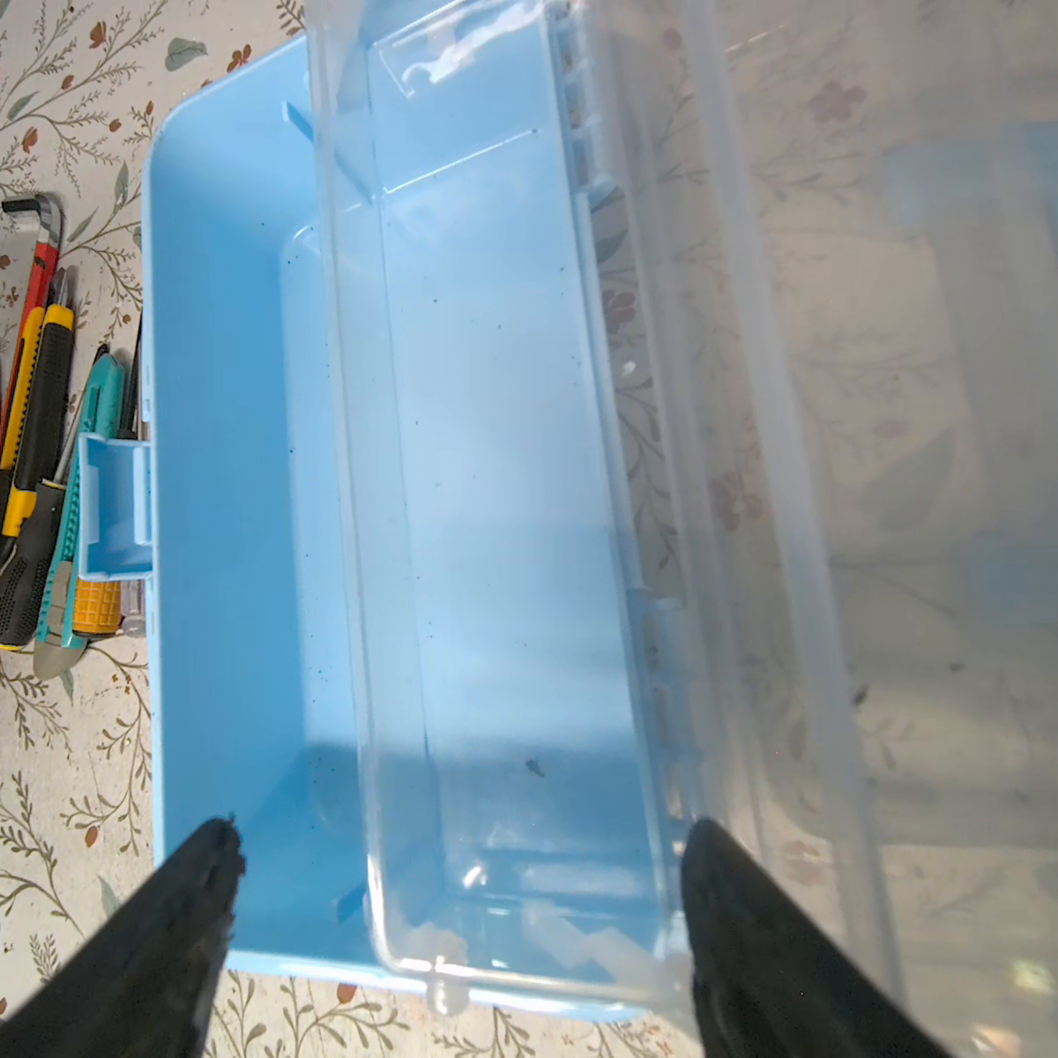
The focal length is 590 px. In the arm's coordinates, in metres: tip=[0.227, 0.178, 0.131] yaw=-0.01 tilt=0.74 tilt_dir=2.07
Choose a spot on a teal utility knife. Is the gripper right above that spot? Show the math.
Teal utility knife: at (59, 648)
Going straight down, the gripper lands at: (598, 728)
Offset right in the image ≈ -0.276 m
Offset up in the image ≈ 0.020 m
Image right, in the arm's axes = (cos(yaw), sin(yaw)) = (cos(-0.01), sin(-0.01)) = (1.000, -0.010)
Image up, in the arm's axes = (-sin(yaw), cos(yaw)) = (0.010, 1.000)
Move = offset right × image right + offset up × image up = -0.276 × (1.000, -0.010) + 0.020 × (0.010, 1.000) = (-0.276, 0.023) m
Goal = tip + move = (0.227, 0.178) + (-0.276, 0.023) = (-0.049, 0.201) m
Length of the move = √((-0.276)² + 0.023²) = 0.277 m
Lined up (within 0.02 m)? 0.277 ≥ 0.02, so no
